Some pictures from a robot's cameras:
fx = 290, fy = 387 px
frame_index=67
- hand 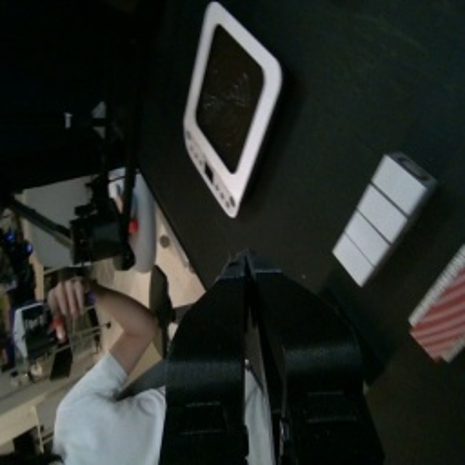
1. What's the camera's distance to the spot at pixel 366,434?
6.5 cm
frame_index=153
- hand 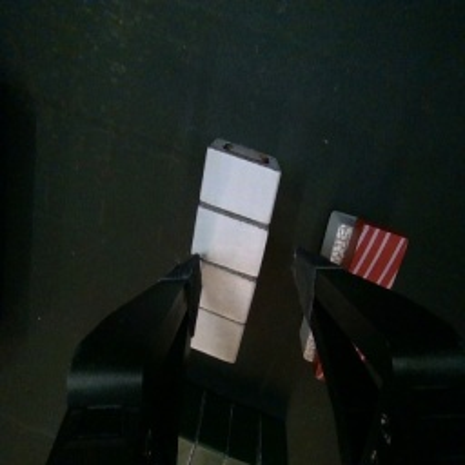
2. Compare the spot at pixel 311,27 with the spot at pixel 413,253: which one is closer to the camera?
The spot at pixel 311,27
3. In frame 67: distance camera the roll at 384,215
24.6 cm
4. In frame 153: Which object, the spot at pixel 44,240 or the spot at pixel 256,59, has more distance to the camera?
The spot at pixel 44,240
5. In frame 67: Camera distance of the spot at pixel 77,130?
79.3 cm
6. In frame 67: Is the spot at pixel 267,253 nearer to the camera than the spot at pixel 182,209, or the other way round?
The spot at pixel 267,253
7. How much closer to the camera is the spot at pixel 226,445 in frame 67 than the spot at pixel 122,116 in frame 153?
11.1 cm
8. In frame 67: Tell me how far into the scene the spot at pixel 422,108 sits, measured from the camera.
24.2 cm
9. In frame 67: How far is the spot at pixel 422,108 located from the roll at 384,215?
7.6 cm
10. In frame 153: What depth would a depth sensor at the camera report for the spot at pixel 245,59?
16.2 cm
